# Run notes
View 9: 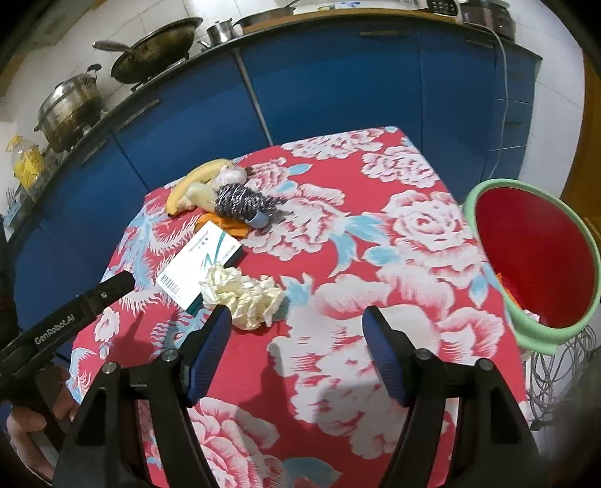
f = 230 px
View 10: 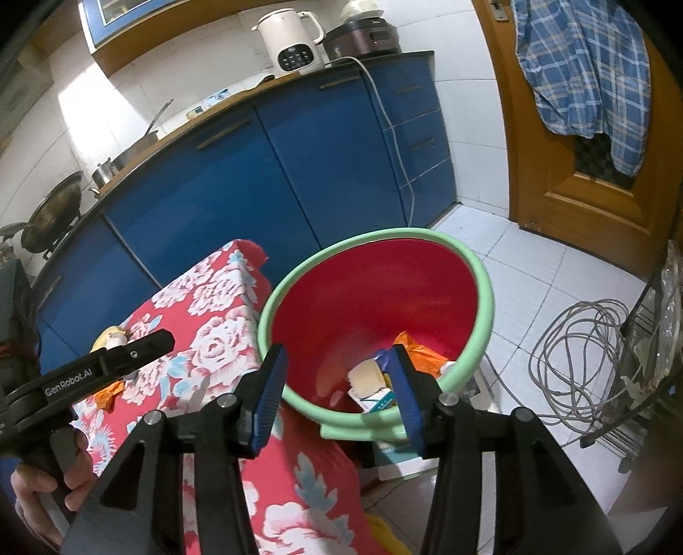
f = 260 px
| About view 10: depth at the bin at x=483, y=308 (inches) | 7.6 |
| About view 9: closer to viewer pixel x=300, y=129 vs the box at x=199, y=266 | box at x=199, y=266 |
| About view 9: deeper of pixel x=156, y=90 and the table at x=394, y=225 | pixel x=156, y=90 |
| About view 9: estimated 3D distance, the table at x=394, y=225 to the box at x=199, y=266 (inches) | 7.7 |
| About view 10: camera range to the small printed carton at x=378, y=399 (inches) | 14.0 |
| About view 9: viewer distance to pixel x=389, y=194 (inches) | 9.6 |
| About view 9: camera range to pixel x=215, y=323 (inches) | 3.9 |
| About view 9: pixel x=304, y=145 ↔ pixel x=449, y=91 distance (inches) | 21.7 |
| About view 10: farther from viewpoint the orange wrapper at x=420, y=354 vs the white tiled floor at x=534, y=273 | white tiled floor |
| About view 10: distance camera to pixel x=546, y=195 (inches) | 28.1 |
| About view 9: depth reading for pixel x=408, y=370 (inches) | 2.7 |
